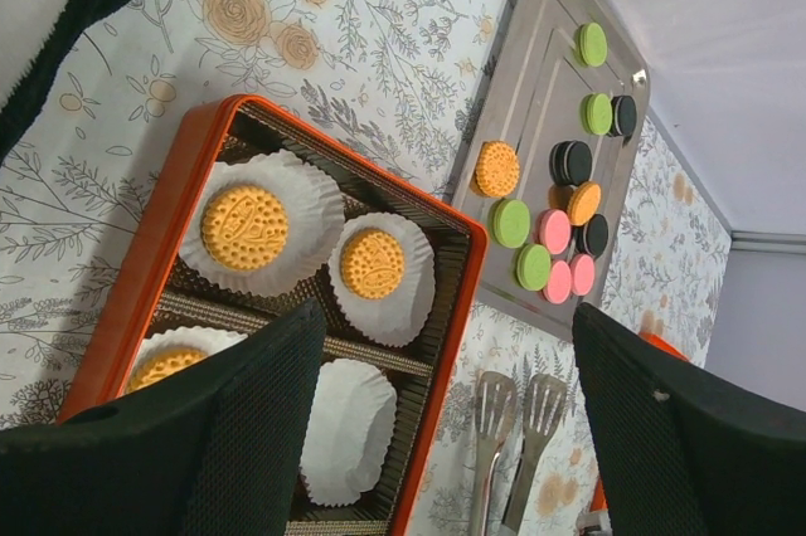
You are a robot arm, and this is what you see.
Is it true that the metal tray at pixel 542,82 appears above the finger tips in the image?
Yes
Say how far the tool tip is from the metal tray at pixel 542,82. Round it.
16 in
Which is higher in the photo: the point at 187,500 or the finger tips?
The finger tips
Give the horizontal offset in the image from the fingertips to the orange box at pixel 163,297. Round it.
Left: 5 in
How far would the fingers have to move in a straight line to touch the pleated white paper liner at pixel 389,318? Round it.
10 in
